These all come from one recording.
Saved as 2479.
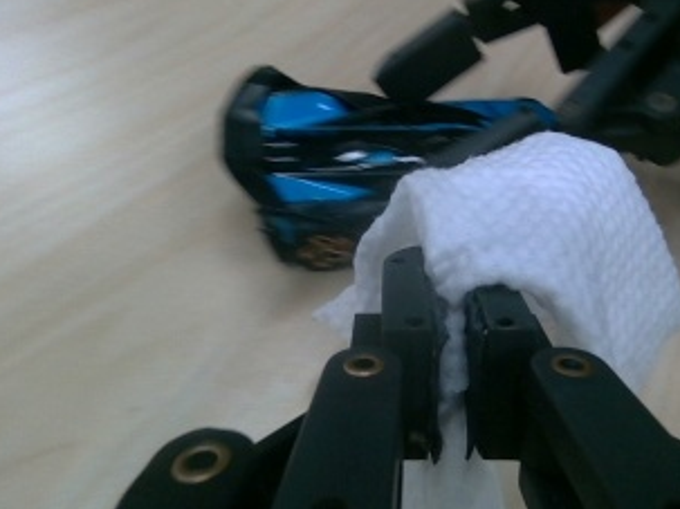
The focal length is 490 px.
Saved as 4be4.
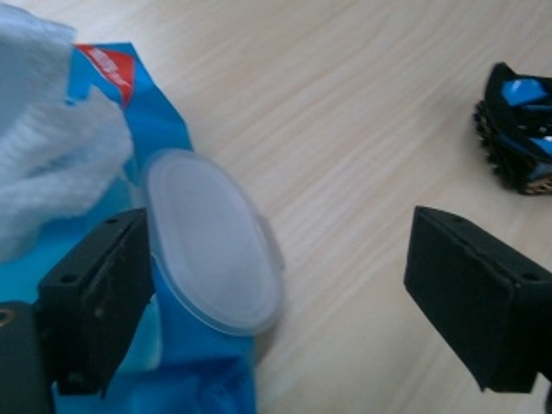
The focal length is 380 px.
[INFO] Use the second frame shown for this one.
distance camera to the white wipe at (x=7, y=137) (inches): 3.8
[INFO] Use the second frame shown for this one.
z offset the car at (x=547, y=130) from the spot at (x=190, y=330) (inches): 3.4
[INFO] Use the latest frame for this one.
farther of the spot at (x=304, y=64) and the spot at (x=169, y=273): spot at (x=304, y=64)
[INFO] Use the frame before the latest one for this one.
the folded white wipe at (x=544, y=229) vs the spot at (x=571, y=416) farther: folded white wipe at (x=544, y=229)
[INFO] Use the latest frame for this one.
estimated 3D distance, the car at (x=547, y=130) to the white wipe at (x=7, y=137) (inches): 9.4
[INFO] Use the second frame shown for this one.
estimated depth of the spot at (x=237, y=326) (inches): 5.2
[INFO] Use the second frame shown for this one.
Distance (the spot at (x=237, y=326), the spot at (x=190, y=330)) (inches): 0.9
